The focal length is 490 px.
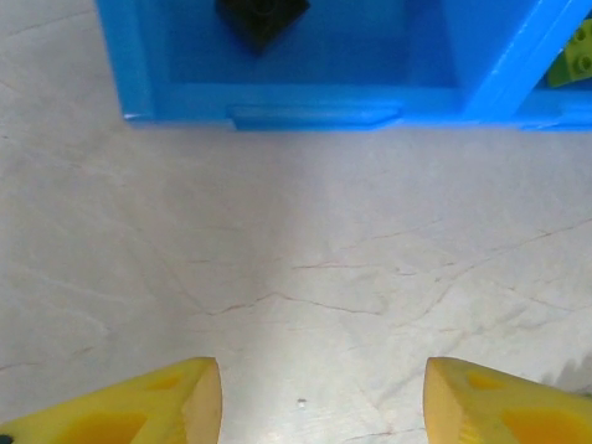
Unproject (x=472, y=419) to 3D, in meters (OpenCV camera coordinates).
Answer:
(0.025, 0.028, 0.068)

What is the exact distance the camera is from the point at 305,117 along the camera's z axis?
0.207m

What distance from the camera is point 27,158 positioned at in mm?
229

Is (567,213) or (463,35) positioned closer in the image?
(463,35)

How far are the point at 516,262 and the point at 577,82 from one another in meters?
0.111

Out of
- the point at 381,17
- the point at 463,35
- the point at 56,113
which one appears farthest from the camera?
the point at 381,17

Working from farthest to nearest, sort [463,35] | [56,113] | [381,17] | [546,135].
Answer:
1. [546,135]
2. [381,17]
3. [56,113]
4. [463,35]

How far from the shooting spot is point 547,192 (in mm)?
283

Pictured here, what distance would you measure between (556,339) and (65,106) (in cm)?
30.1

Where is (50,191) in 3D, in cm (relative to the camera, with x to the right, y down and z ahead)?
(-11.5, -1.4, 23.2)

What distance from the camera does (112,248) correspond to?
0.783 ft

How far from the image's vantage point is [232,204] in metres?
0.248

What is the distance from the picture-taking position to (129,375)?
244 millimetres

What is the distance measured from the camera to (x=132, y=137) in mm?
237

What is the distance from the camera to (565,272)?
28.9cm

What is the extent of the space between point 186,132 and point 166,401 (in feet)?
0.608

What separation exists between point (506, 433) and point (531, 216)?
24.6 cm

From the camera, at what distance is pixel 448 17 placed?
0.219m

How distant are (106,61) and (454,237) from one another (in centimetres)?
20.4

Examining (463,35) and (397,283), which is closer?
(463,35)

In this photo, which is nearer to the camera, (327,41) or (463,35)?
(463,35)

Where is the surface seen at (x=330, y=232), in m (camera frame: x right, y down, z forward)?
(0.019, 0.005, 0.259)

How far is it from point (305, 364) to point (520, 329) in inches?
5.14
